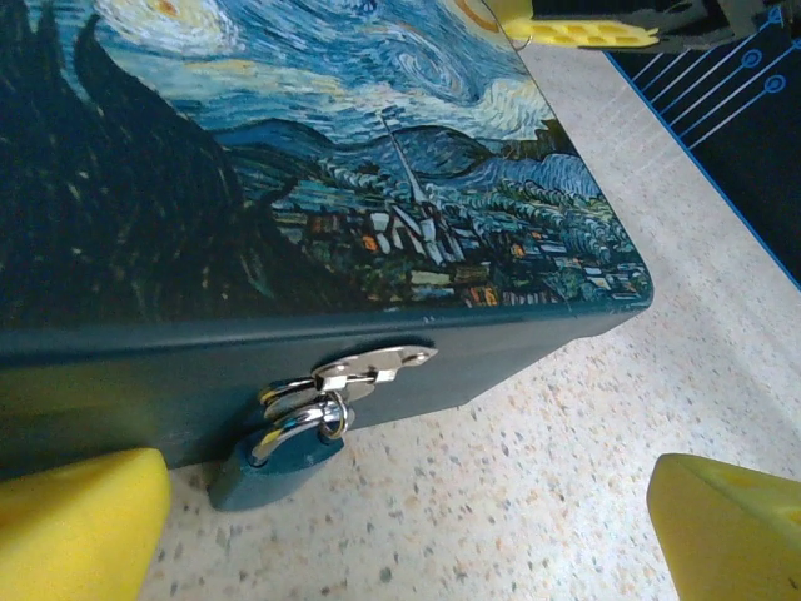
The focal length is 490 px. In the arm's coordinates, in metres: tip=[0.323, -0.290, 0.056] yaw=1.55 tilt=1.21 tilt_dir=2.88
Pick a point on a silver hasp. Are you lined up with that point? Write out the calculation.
Silver hasp: at (376, 364)
Where the gripper would land, going straight down: (313, 526)
Error right in the picture ≈ -0.017 m, after correcting for the viewing angle (in raw pixels, the point is right of the landing spot)
Error up in the picture ≈ 0.011 m
Picture right, in the arm's axes = (cos(yaw), sin(yaw)) = (cos(1.55), sin(1.55)) = (0.021, 1.000)
Picture up, in the arm's axes = (-sin(yaw), cos(yaw)) = (-1.000, 0.021)
Move = error right × picture right + error up × picture up = -0.017 × (0.021, 1.000) + 0.011 × (-1.000, 0.021) = (-0.011, -0.017) m
New position = tip + move = (0.323, -0.290) + (-0.011, -0.017) = (0.312, -0.307) m
Distance to move = √((-0.011)² + (-0.017)²) = 0.02025 m
Lined up (within 0.02 m)? 0.02025 ≥ 0.02, so no
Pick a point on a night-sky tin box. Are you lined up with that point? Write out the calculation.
Night-sky tin box: at (376, 163)
Where the gripper would land, going straight down: (313, 526)
Error right in the picture ≈ -0.027 m, after correcting for the viewing angle (in raw pixels, the point is right of the landing spot)
Error up in the picture ≈ 0.042 m
Picture right, in the arm's axes = (cos(yaw), sin(yaw)) = (cos(1.55), sin(1.55)) = (0.021, 1.000)
Picture up, in the arm's axes = (-sin(yaw), cos(yaw)) = (-1.000, 0.021)
Move = error right × picture right + error up × picture up = -0.027 × (0.021, 1.000) + 0.042 × (-1.000, 0.021) = (-0.043, -0.026) m
New position = tip + move = (0.323, -0.290) + (-0.043, -0.026) = (0.280, -0.316) m
Distance to move = √((-0.043)² + (-0.026)²) = 0.050 m
Lined up (within 0.02 m)? 0.050 ≥ 0.02, so no
